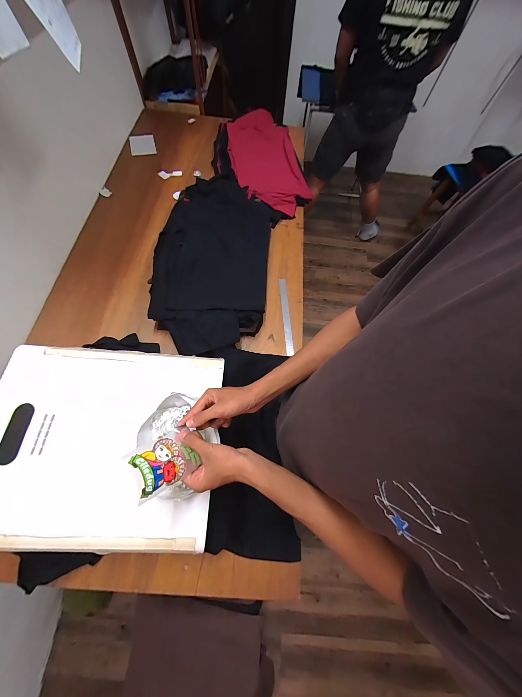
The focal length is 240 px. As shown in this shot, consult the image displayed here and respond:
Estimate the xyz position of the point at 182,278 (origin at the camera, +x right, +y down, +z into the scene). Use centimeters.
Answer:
(-25.9, -23.1, 77.9)

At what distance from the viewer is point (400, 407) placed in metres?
0.218

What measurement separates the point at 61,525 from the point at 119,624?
47.11 inches

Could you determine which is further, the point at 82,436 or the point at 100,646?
the point at 100,646

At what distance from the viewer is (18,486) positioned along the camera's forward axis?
1.544 ft

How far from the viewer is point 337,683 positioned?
41.57 inches

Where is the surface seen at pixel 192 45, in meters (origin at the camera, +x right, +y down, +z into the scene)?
(-0.330, -1.468, 1.146)

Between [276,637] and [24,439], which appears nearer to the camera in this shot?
[24,439]

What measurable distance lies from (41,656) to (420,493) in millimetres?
1845

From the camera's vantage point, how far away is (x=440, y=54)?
1182 millimetres

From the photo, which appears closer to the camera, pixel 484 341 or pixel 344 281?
pixel 484 341

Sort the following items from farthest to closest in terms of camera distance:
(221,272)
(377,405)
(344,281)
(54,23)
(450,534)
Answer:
(344,281)
(221,272)
(54,23)
(377,405)
(450,534)

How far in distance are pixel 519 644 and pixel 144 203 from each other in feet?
4.447

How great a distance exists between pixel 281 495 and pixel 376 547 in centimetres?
13.7

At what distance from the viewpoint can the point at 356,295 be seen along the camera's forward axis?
1874mm

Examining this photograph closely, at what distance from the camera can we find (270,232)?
3.283 feet

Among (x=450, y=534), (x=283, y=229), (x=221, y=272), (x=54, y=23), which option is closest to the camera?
(x=450, y=534)

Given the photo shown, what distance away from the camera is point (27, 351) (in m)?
0.564

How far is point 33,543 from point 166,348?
51.8 centimetres

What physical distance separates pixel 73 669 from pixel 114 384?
1.482 metres

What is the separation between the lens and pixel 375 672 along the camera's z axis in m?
1.074

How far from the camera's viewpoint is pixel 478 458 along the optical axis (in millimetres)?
163

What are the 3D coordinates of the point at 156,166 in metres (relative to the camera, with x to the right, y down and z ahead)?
(-0.478, -0.831, 1.079)
